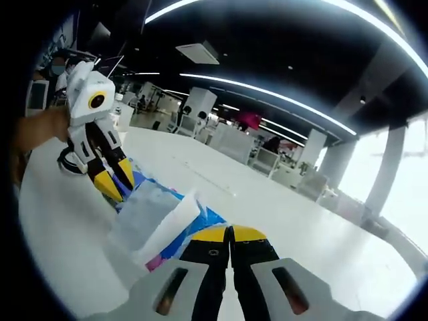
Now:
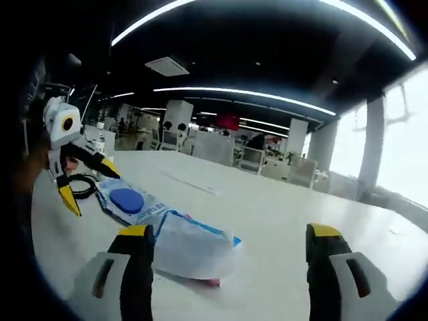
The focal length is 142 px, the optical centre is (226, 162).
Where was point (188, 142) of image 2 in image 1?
[205, 131]
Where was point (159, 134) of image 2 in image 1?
[178, 118]
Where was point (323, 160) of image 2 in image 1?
[334, 177]
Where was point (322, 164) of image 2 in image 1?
[332, 181]
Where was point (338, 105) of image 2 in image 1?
[360, 125]
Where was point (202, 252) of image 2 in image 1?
hidden
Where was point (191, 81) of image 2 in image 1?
[219, 72]
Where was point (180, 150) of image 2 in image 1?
[195, 137]
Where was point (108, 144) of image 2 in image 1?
[123, 118]
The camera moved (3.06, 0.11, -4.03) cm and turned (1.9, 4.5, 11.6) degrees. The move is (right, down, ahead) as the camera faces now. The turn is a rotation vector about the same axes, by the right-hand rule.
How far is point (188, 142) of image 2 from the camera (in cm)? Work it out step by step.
In image 1: (205, 131)
Lens distortion: small
With the camera's turn undone = (205, 131) rotated by (-1.9, -4.5, -11.6) degrees = (188, 141)
Shift in y = 141 - 142 = -1 px, too small to triangulate
Depth ≈ 357.1 cm
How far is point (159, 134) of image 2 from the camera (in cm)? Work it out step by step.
In image 1: (178, 118)
Lens distortion: too large to triangulate
Depth ≈ 320.5 cm
